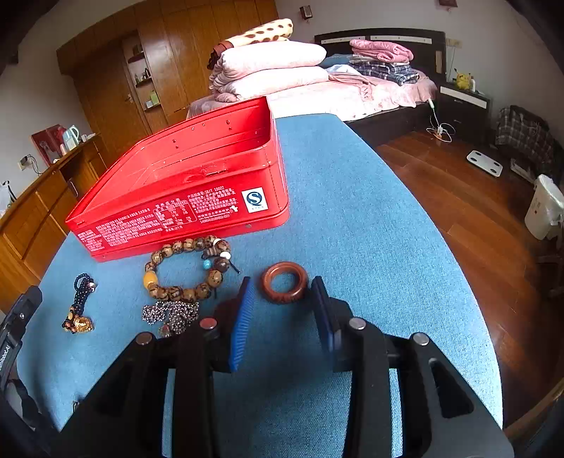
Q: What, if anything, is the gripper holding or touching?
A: Nothing is visibly held; a ring lies between its fingers.
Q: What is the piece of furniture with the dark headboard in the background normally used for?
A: Sleeping or resting.
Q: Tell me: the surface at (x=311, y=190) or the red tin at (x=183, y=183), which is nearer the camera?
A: red tin at (x=183, y=183)
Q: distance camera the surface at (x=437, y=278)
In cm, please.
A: 11.2
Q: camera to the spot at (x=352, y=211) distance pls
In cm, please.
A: 17.0
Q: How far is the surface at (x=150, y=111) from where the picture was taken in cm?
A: 257.3
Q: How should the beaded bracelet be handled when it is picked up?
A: Lift it gently, without pulling on its string.
